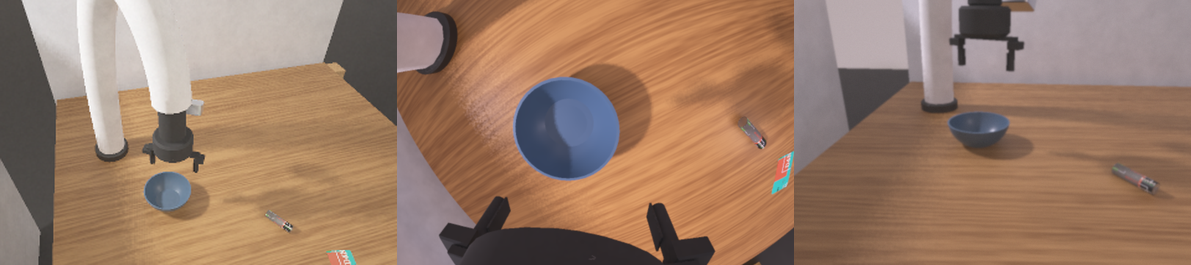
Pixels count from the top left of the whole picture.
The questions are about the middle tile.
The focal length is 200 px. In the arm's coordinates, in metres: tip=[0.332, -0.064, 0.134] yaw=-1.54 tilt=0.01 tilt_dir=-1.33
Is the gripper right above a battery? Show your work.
Battery: pixel (752, 132)
Going straight down, the gripper lands at: (586, 133)
Error right in the image: about 0.234 m
Error up in the image: about 0.018 m
Image right, in the arm's axes = (cos(yaw), sin(yaw)) = (cos(-1.54), sin(-1.54)) = (0.031, -1.000)
Image up, in the arm's axes = (-sin(yaw), cos(yaw)) = (1.000, 0.031)
Move = error right * image right + error up * image up = 0.234 * (0.031, -1.000) + 0.018 * (1.000, 0.031) = (0.025, -0.233) m
New position = tip + move = (0.332, -0.064) + (0.025, -0.233) = (0.357, -0.297) m
Length of the move = sqrt(0.025^2 + (-0.233)^2) = 0.234 m
Lined up (within 0.02 m)? 0.234 >= 0.02, so no
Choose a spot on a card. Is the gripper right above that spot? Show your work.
Card: pixel (783, 172)
Going straight down, the gripper lands at: (586, 133)
Error right in the image: about 0.386 m
Error up in the image: about -0.061 m
Image right, in the arm's axes = (cos(yaw), sin(yaw)) = (cos(-1.54), sin(-1.54)) = (0.031, -1.000)
Image up, in the arm's axes = (-sin(yaw), cos(yaw)) = (1.000, 0.031)
Move = error right * image right + error up * image up = 0.386 * (0.031, -1.000) + (-0.061) * (1.000, 0.031) = (-0.049, -0.388) m
New position = tip + move = (0.332, -0.064) + (-0.049, -0.388) = (0.283, -0.452) m
Length of the move = sqrt((-0.049)^2 + (-0.388)^2) = 0.391 m
Lined up (within 0.02 m)? 0.391 >= 0.02, so no
